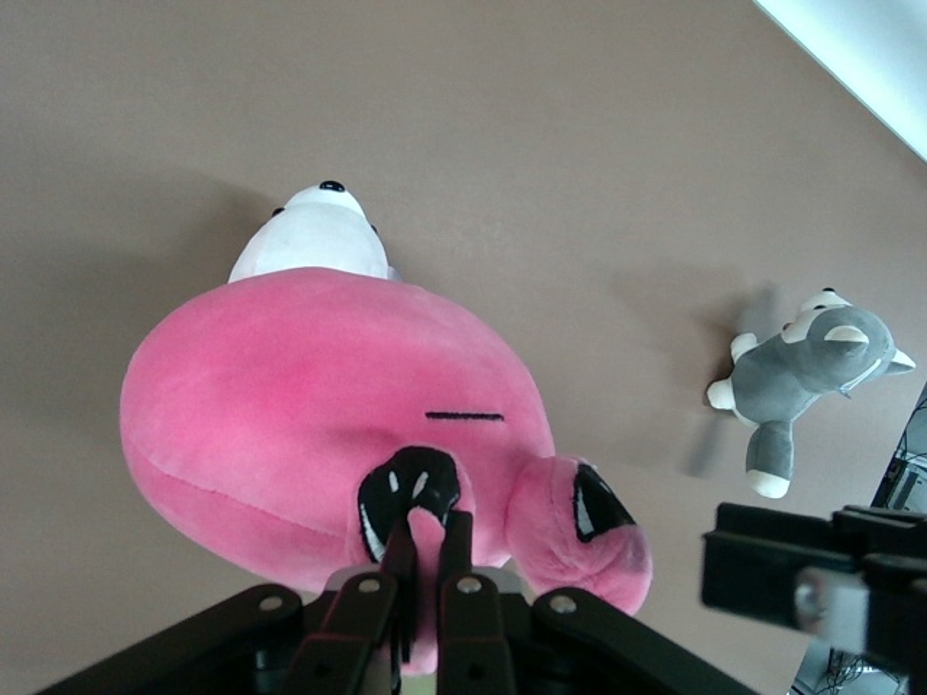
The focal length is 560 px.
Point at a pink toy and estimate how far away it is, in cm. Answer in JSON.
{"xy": [310, 406], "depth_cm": 19.1}
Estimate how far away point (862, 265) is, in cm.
84.5
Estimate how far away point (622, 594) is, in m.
0.157
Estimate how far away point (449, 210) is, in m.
0.539
